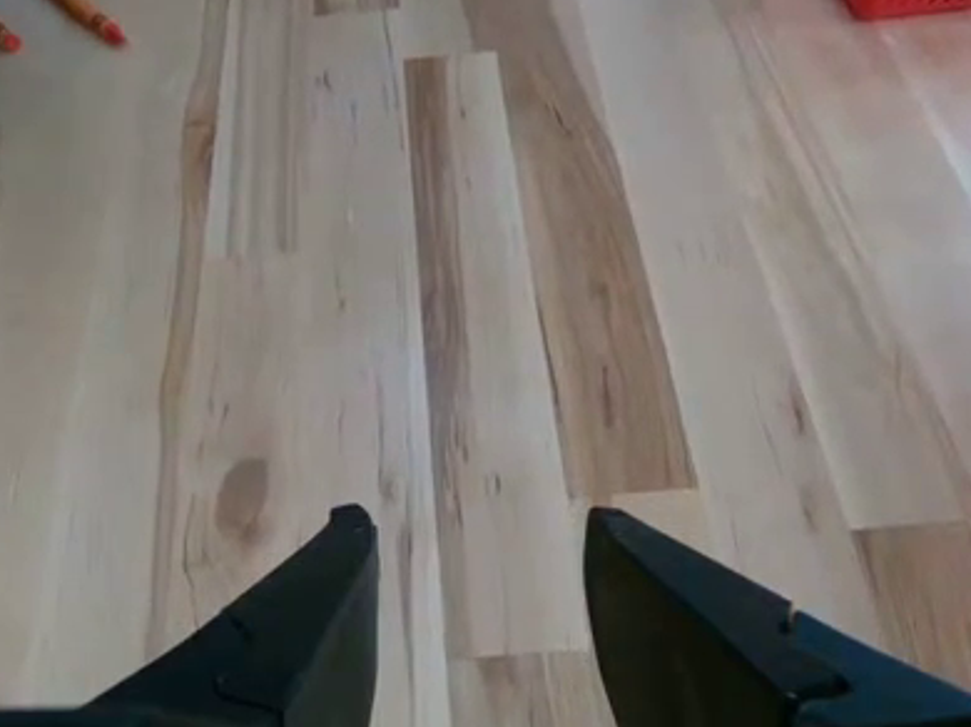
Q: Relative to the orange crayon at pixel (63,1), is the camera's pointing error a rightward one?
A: Yes
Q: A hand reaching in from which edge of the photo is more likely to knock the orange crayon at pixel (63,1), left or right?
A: Left
